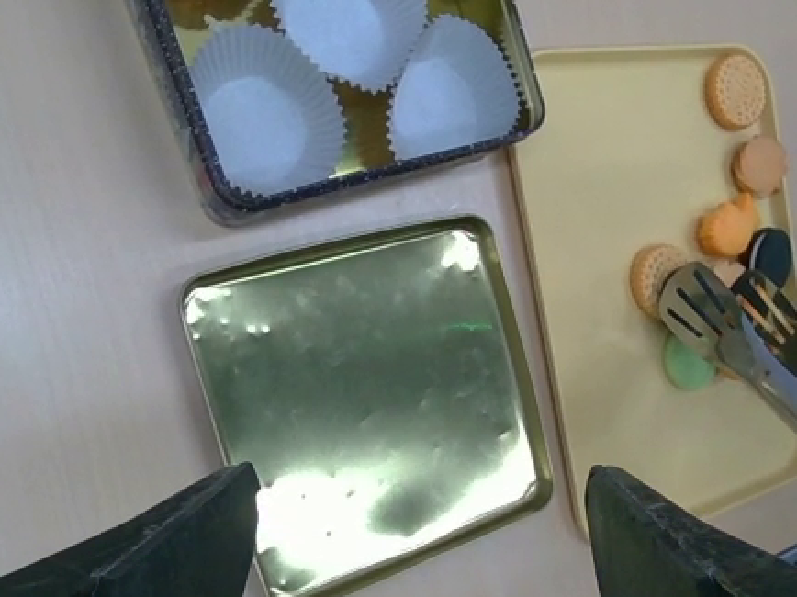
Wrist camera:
fingers to the tan cookie near (735, 85) forward along the gripper's axis - 382 millimeters
the tan cookie near (735, 85) horizontal side vs hand - right
